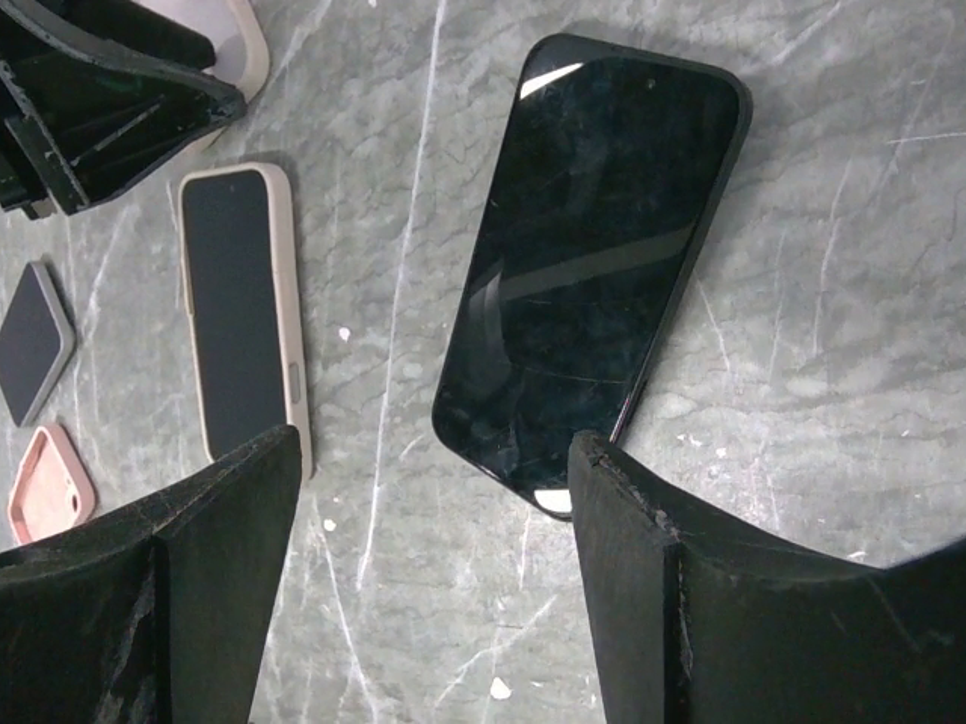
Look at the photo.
**Question:** Is 8.2 cm more than the distance from the fingertips to the phone located at x=628, y=121? (Y/N)
**Answer:** N

**Question:** Is 9 cm more than the distance from the fingertips to the beige case located at x=272, y=174? (Y/N)
**Answer:** N

